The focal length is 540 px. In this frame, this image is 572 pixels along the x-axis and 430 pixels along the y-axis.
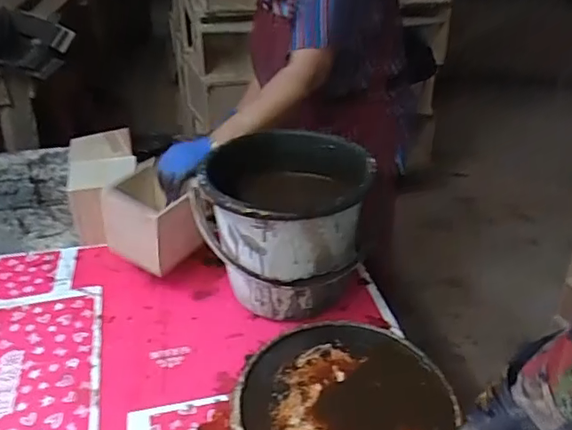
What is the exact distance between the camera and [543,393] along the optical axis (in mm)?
335

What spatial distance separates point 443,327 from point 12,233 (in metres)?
1.270

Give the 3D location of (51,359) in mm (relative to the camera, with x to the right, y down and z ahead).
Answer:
(-345, 213, 789)

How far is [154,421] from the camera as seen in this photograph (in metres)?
0.708

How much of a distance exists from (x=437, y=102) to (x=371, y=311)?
5.324 feet

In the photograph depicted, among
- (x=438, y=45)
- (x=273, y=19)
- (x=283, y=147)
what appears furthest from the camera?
(x=438, y=45)

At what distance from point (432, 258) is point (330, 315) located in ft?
3.955

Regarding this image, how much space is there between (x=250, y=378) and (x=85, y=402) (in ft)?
0.735

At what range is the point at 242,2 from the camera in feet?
5.430

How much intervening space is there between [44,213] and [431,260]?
1338 mm

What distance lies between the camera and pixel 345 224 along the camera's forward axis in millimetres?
783

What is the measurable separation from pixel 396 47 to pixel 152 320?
723 mm

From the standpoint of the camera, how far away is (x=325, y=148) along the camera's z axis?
90.1 centimetres

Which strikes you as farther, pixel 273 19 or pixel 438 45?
pixel 438 45

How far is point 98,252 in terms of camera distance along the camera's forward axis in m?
1.005

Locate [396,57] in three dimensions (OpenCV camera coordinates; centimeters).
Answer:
(22.6, -32.2, 109.6)

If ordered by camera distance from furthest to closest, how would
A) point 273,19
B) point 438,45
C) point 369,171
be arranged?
point 438,45
point 273,19
point 369,171

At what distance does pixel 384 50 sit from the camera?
1.083 meters

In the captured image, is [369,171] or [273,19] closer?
[369,171]

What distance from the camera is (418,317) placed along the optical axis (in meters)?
1.723

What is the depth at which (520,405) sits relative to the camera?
0.342 m

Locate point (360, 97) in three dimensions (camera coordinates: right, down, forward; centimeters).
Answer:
(15.0, -23.8, 108.4)
